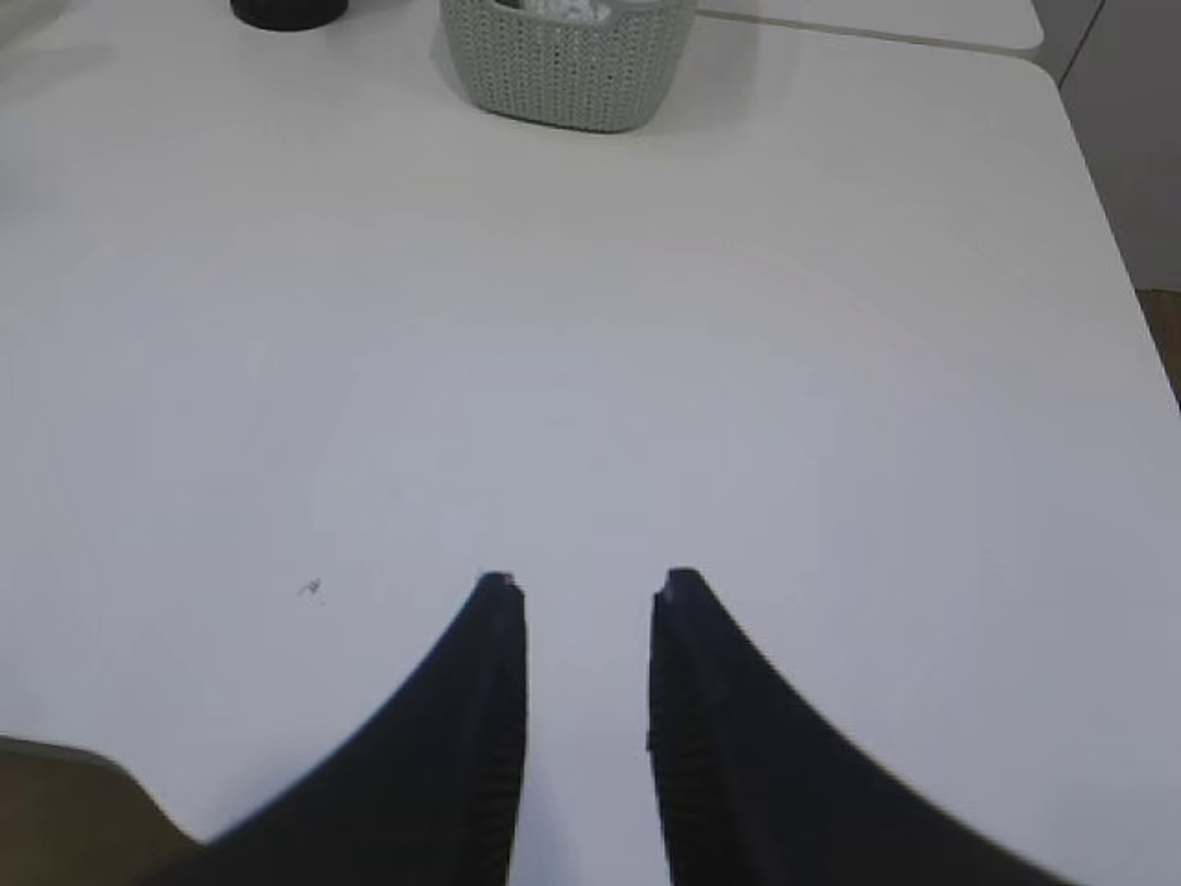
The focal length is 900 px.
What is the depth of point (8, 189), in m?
0.50
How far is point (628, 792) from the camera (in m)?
0.32
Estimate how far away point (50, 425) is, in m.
0.40
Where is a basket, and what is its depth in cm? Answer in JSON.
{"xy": [569, 61], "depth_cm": 52.5}
